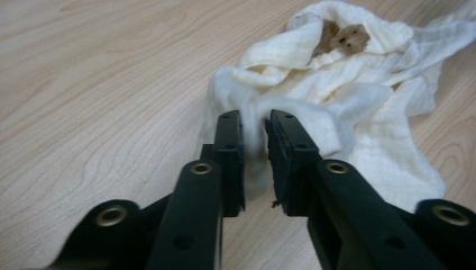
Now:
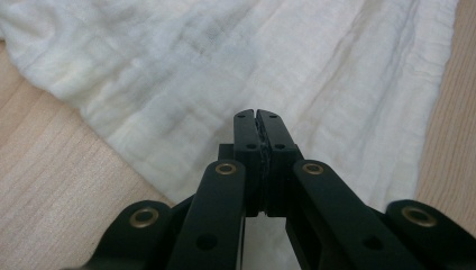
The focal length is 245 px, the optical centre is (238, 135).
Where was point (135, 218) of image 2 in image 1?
on the gripper
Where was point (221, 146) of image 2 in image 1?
on the gripper
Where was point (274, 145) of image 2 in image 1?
on the gripper
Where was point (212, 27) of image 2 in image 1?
hidden
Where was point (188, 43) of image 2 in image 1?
hidden
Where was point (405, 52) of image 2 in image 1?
out of view
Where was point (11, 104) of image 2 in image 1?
hidden
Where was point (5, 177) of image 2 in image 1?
out of view
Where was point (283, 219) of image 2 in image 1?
on the gripper
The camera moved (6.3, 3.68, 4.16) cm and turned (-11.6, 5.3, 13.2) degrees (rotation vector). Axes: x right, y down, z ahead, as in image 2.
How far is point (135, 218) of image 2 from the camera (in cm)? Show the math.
In image 1: it moves with the camera, so can't triangulate
Depth by eye ≈ 5.9 cm
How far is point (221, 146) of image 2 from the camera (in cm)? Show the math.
In image 1: it moves with the camera, so can't triangulate
Depth by eye ≈ 9.1 cm
